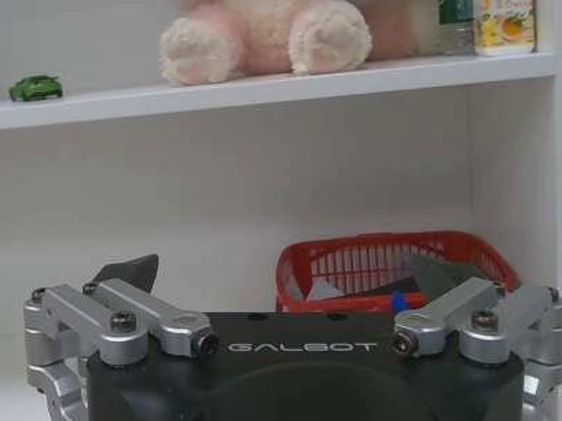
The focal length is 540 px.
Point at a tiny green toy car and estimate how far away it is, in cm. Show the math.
Pixel: (33, 88)
Opposite edges: (10, 88), (62, 88)
Span in pixels = 62 - 10 = 52 px
Physical span ~ 5.6 cm
Depth = focal length * physical span / span in pixels = 540 * 5.6 / 52 = 58.2 cm
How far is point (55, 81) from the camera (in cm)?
55.1
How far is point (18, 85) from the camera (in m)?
0.552
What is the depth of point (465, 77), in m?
0.441
